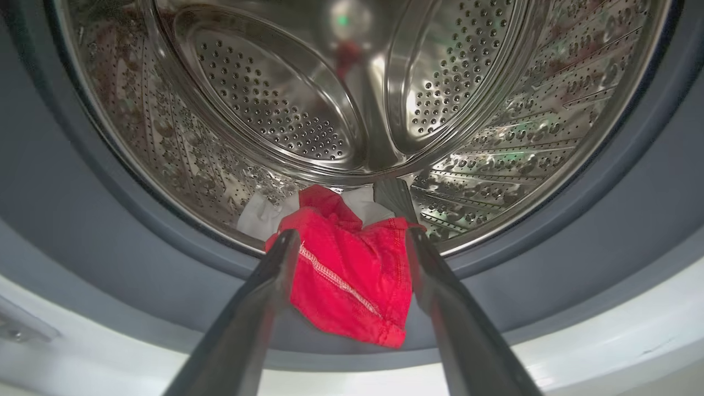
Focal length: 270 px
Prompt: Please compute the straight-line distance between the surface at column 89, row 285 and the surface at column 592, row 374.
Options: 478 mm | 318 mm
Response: 318 mm

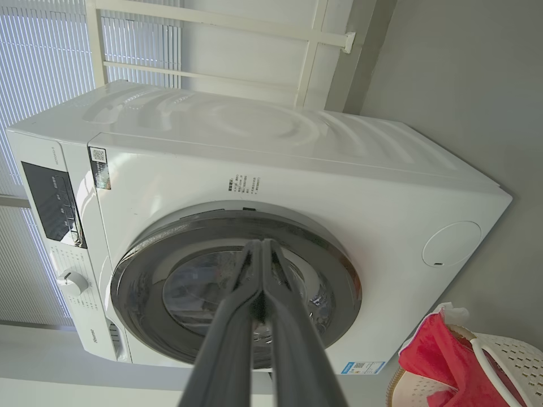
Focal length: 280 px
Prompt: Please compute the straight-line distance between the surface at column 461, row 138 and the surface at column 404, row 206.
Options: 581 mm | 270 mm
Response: 270 mm

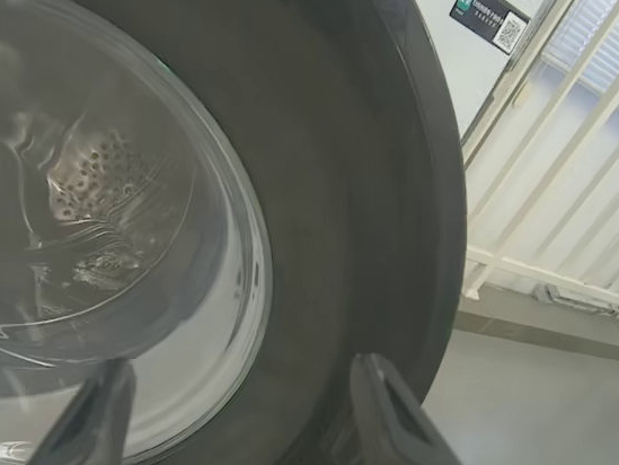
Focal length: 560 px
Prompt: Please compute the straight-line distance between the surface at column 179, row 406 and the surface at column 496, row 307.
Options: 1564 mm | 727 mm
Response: 1564 mm

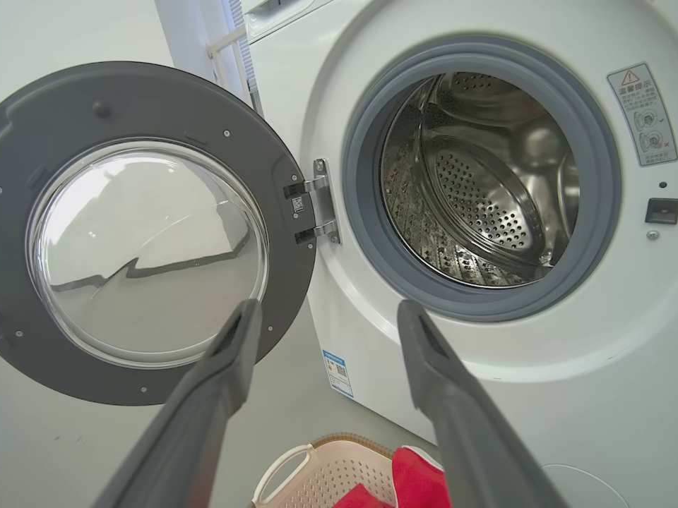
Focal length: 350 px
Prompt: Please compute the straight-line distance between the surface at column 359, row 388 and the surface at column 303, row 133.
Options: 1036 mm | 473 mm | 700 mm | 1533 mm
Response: 473 mm

